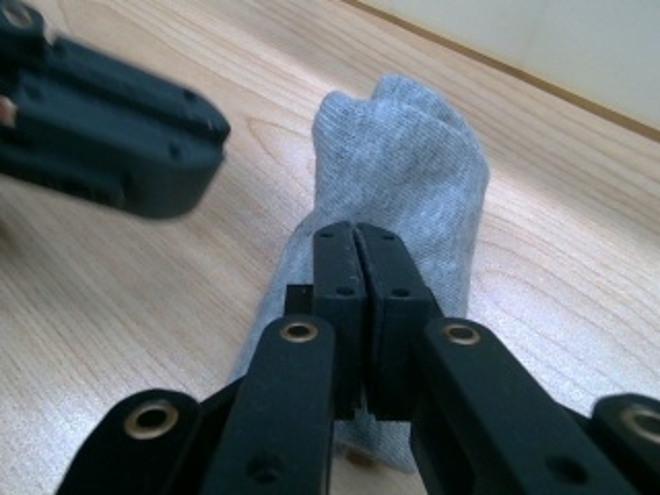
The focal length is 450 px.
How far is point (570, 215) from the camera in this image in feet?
0.464

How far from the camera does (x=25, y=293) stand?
132mm

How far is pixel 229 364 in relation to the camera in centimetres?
12.1

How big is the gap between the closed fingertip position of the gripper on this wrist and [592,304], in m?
0.070

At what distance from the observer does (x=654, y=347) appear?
0.396 ft

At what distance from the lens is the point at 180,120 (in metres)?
0.103

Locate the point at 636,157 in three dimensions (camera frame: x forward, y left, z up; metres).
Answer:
(0.152, -0.102, 0.030)

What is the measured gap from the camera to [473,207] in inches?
3.85

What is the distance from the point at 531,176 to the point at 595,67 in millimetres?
41

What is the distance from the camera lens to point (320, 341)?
0.214 ft

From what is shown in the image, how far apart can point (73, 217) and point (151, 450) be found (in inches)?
4.72

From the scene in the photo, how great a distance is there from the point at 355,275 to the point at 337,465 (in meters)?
0.050

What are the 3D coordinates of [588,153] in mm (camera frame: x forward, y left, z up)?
(153, -87, 32)

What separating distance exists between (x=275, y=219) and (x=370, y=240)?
62 millimetres

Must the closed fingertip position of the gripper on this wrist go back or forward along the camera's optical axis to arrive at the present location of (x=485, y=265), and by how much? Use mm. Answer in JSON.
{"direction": "forward", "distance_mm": 21}

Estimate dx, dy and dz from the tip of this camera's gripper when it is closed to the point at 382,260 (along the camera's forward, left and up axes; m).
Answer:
(-0.032, -0.004, 0.006)

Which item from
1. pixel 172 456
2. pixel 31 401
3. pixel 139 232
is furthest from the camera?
pixel 139 232

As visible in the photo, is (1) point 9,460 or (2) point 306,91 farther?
(2) point 306,91

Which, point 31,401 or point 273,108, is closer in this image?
point 31,401

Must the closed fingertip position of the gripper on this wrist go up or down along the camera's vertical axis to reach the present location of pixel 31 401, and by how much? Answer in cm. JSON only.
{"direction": "down", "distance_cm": 3.3}

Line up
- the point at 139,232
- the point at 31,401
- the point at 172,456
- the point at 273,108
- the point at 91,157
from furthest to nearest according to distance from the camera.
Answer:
the point at 273,108, the point at 139,232, the point at 31,401, the point at 91,157, the point at 172,456

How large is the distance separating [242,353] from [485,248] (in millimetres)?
78

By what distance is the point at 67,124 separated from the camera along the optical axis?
8.7 centimetres

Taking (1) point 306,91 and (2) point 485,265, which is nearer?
(2) point 485,265

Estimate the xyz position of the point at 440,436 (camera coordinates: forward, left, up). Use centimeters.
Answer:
(6.4, -1.6, -2.7)

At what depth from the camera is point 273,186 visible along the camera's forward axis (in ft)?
0.491
